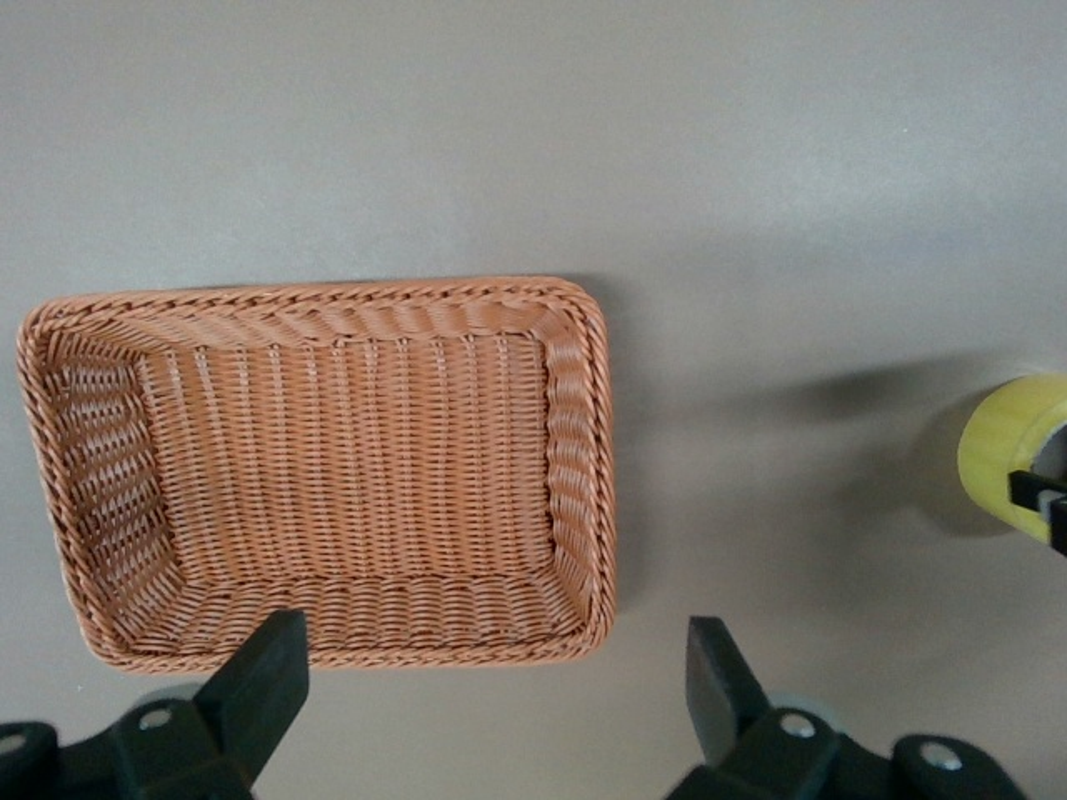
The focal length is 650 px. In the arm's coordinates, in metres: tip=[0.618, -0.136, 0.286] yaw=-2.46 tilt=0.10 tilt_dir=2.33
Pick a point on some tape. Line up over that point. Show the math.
Tape: at (1009, 434)
Going straight down, the gripper lands at: (520, 423)
Offset right in the image ≈ 0.316 m
Offset up in the image ≈ -0.008 m
Image right, in the arm's axes = (cos(yaw), sin(yaw)) = (cos(-2.46), sin(-2.46)) = (-0.777, -0.630)
Image up, in the arm's axes = (-sin(yaw), cos(yaw)) = (0.630, -0.777)
Move = offset right × image right + offset up × image up = 0.316 × (-0.777, -0.630) + (-0.008) × (0.630, -0.777) = (-0.251, -0.193) m
Goal = tip + move = (0.618, -0.136) + (-0.251, -0.193) = (0.367, -0.329) m
Length of the move = √((-0.251)² + (-0.193)²) = 0.317 m
Lined up before moving (within 0.02 m)? 0.317 ≥ 0.02, so no
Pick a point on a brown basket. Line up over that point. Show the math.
Brown basket: at (372, 457)
Going straight down, the gripper lands at: (520, 423)
Offset right in the image ≈ -0.103 m
Offset up in the image ≈ -0.022 m
Image right, in the arm's axes = (cos(yaw), sin(yaw)) = (cos(-2.46), sin(-2.46)) = (-0.777, -0.630)
Image up, in the arm's axes = (-sin(yaw), cos(yaw)) = (0.630, -0.777)
Move = offset right × image right + offset up × image up = -0.103 × (-0.777, -0.630) + (-0.022) × (0.630, -0.777) = (0.066, 0.082) m
Goal = tip + move = (0.618, -0.136) + (0.066, 0.082) = (0.684, -0.054) m
Length of the move = √(0.066² + 0.082²) = 0.105 m
Lined up before moving (within 0.02 m)? 0.105 ≥ 0.02, so no
